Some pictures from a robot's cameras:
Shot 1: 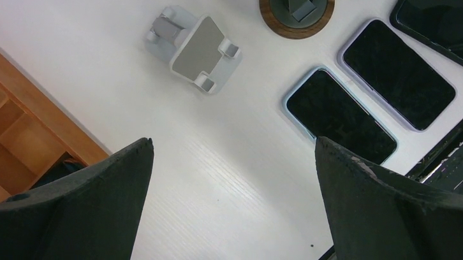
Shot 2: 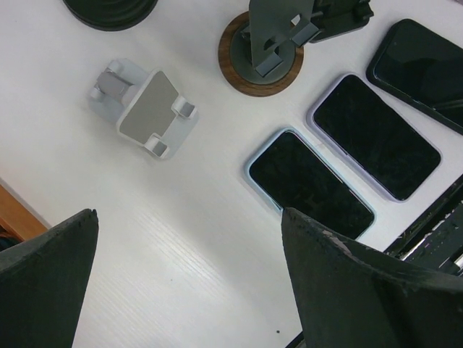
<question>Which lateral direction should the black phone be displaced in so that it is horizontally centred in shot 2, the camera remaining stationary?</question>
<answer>left</answer>
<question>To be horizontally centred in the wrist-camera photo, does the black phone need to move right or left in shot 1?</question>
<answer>left</answer>
